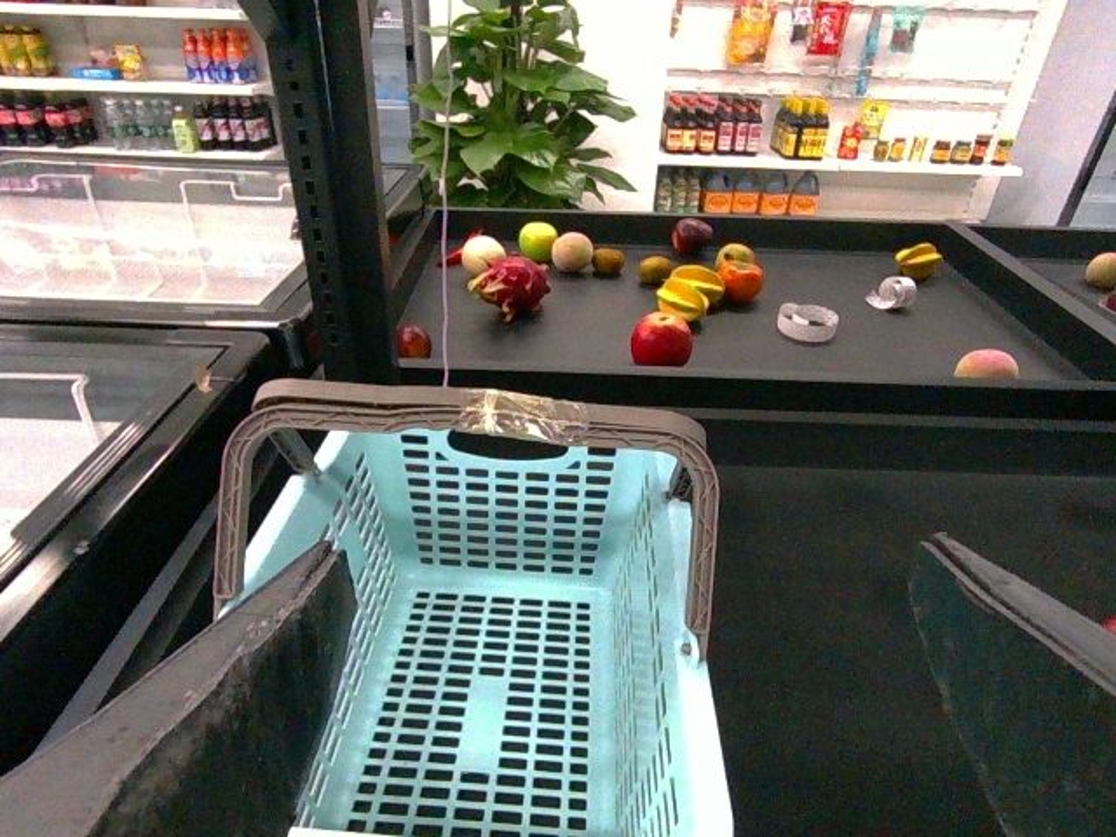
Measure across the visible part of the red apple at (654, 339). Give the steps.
Physical span ≈ 9.3 cm
Opposite edges: (632, 339), (693, 339)
Span in the image = 693 - 632 = 61 px
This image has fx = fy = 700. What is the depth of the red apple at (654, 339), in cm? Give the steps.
Depth = focal length * physical span / span in the image = 700 * 9.3 / 61 = 106.7 cm
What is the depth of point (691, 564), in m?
0.405
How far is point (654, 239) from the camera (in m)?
1.587
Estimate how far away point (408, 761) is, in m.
0.541
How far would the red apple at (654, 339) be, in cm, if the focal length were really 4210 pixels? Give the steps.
Depth = focal length * physical span / span in the image = 4210 * 9.3 / 61 = 641.9 cm
